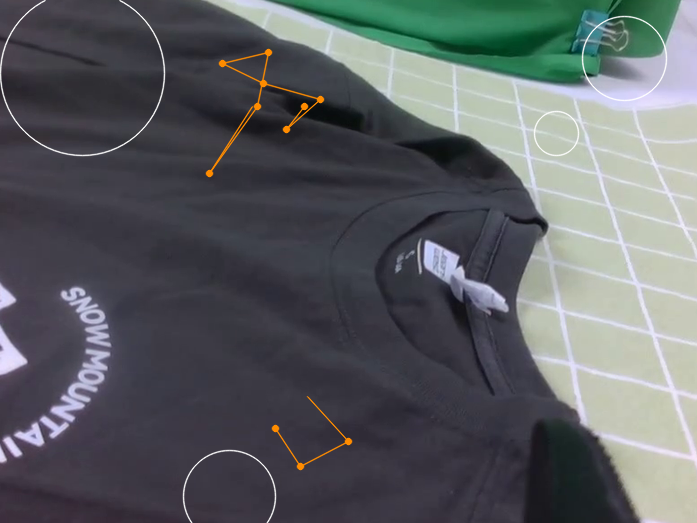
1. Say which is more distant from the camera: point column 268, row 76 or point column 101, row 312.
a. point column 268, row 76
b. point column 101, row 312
a
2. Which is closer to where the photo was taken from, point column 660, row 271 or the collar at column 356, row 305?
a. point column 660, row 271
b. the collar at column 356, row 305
b
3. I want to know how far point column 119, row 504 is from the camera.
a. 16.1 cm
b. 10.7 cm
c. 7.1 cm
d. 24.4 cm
d
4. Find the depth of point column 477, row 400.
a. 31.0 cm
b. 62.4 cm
a
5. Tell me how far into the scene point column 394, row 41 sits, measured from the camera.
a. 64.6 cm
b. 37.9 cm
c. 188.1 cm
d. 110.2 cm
a
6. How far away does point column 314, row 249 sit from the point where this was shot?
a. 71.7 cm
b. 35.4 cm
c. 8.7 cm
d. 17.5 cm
b
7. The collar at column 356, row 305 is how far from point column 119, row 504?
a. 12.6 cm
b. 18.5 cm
a
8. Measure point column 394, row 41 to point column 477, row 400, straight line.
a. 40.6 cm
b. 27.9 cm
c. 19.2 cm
a
